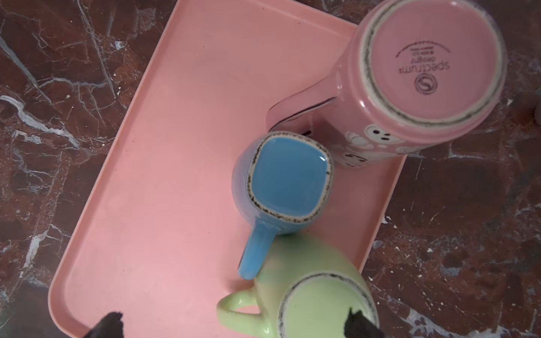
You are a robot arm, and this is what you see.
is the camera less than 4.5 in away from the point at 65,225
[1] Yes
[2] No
2
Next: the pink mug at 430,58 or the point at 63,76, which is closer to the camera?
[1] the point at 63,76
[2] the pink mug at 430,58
2
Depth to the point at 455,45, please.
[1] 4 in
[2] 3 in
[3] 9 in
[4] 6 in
4
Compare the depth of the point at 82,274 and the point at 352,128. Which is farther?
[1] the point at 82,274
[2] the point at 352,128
1
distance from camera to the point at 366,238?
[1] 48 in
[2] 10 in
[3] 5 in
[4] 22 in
2
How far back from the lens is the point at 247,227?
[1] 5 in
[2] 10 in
2
